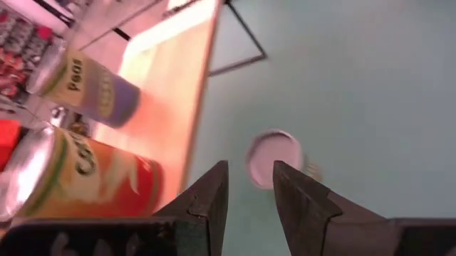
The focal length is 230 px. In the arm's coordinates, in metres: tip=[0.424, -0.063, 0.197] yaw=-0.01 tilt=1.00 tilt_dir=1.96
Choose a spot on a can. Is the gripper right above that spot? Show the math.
Can: at (73, 81)
Where the gripper would land: (331, 225)
Offset right in the picture ≈ -0.194 m
Offset up in the picture ≈ 0.131 m
Picture right, in the arm's axes = (cos(yaw), sin(yaw)) = (cos(-0.01), sin(-0.01)) = (1.000, -0.010)
Picture up, in the arm's axes = (-sin(yaw), cos(yaw)) = (0.010, 1.000)
Move = offset right × picture right + offset up × picture up = -0.194 × (1.000, -0.010) + 0.131 × (0.010, 1.000) = (-0.193, 0.133) m
New position = tip + move = (0.424, -0.063) + (-0.193, 0.133) = (0.231, 0.070) m
Distance to move = √((-0.193)² + 0.133²) = 0.234 m
Lined up (within 0.02 m)? 0.234 ≥ 0.02, so no
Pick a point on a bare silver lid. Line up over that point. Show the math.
Bare silver lid: at (27, 163)
Where the gripper would land: (331, 225)
Offset right in the picture ≈ -0.156 m
Offset up in the picture ≈ 0.022 m
Picture right, in the arm's axes = (cos(yaw), sin(yaw)) = (cos(-0.01), sin(-0.01)) = (1.000, -0.010)
Picture up, in the arm's axes = (-sin(yaw), cos(yaw)) = (0.010, 1.000)
Move = offset right × picture right + offset up × picture up = -0.156 × (1.000, -0.010) + 0.022 × (0.010, 1.000) = (-0.156, 0.024) m
New position = tip + move = (0.424, -0.063) + (-0.156, 0.024) = (0.268, -0.039) m
Distance to move = √((-0.156)² + 0.024²) = 0.158 m
Lined up before moving (within 0.02 m)? 0.158 ≥ 0.02, so no
